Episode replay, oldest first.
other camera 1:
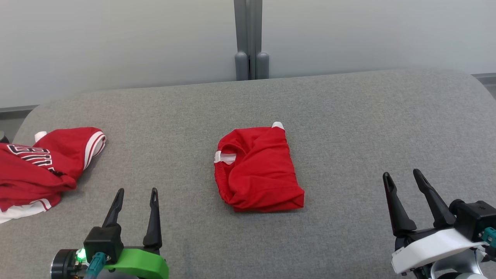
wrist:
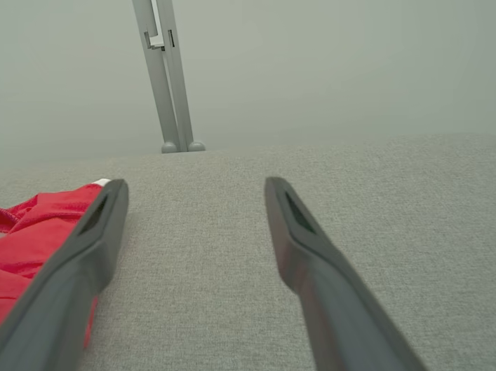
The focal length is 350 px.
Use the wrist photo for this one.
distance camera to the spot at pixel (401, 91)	30 inches
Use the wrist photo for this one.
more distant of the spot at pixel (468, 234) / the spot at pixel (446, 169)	the spot at pixel (446, 169)
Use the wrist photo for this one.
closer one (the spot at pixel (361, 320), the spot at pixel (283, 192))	the spot at pixel (361, 320)
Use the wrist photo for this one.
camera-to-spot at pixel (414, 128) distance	32 inches
